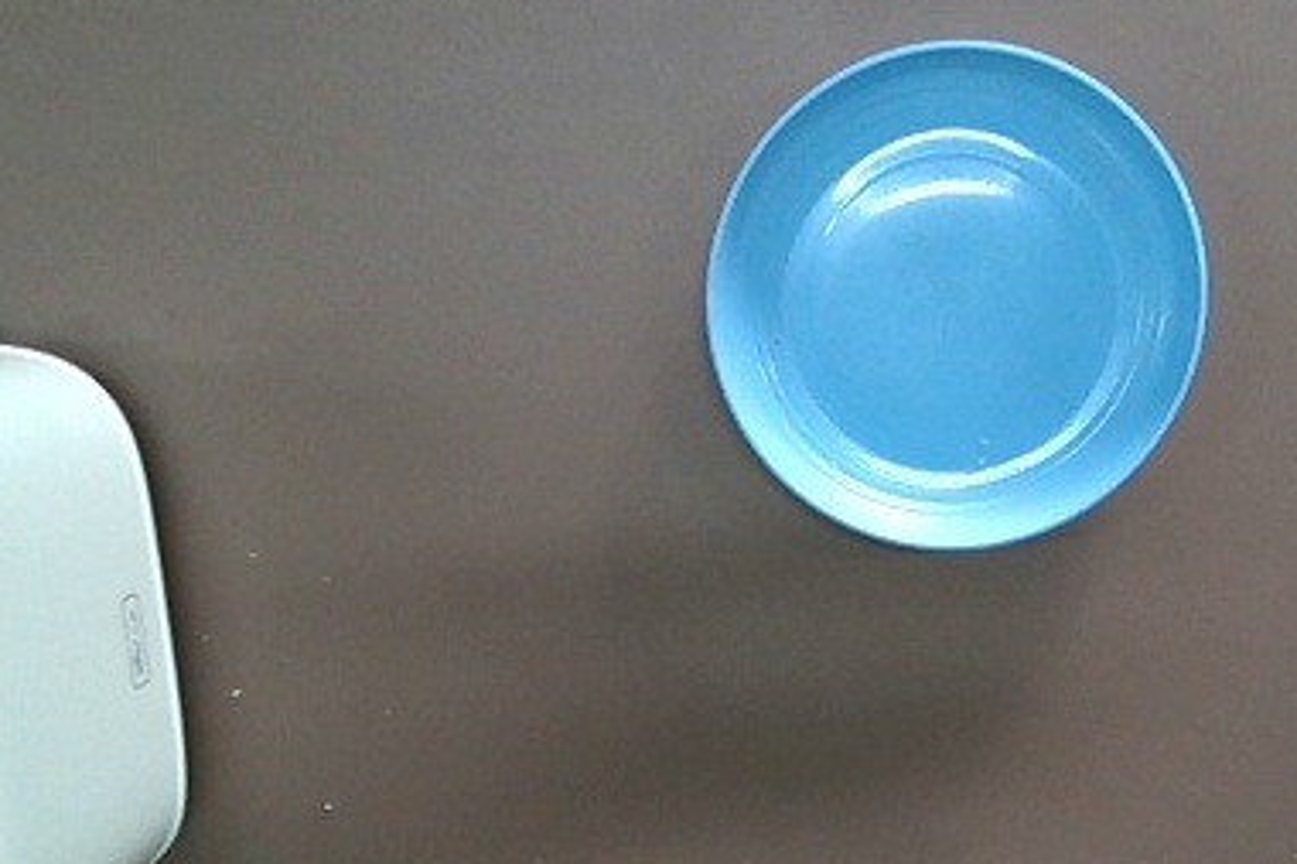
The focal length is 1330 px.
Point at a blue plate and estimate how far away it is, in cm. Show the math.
Location: (964, 261)
Edges: (957, 42), (957, 548)
Apparent size = 548 - 42 = 506 px
True size: about 19.7 cm
Depth = focal length * true size / apparent size = 1330 * 19.7 / 506 = 51.8 cm
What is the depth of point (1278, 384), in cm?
55.8
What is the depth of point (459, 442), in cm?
55.5
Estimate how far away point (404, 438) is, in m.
0.554
